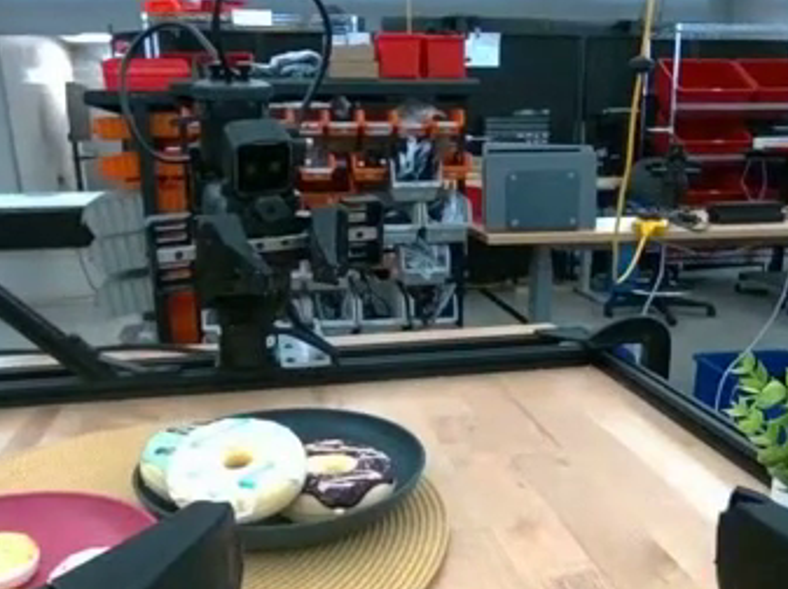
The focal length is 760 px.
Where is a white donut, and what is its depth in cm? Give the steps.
Location: (239, 466)
Opposite edges: (169, 470), (305, 470)
Apparent size = 305 - 169 = 136 px
Real size ≈ 8.2 cm
Distance = focal length · real size / apparent size = 760 · 8.2 / 136 = 45.8 cm
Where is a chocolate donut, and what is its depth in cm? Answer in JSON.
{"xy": [351, 477], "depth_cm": 48.6}
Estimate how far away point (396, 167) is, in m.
2.439
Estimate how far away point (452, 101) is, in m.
2.470
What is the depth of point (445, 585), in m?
0.424
